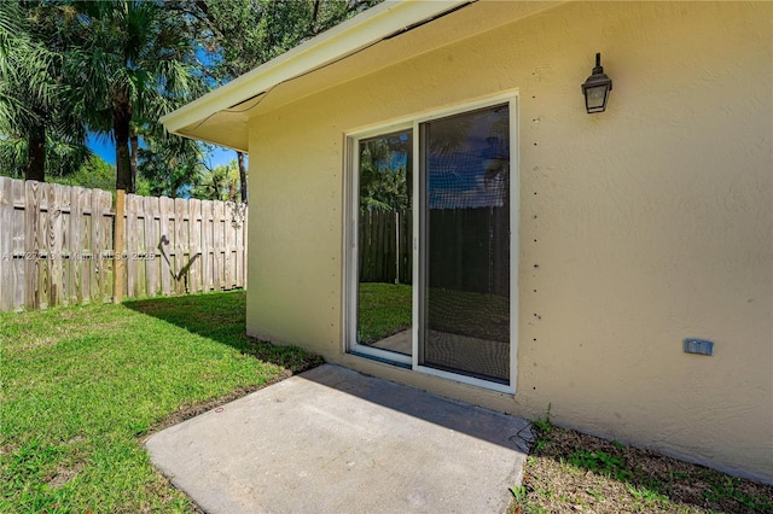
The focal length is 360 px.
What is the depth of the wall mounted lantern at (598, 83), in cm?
217.4
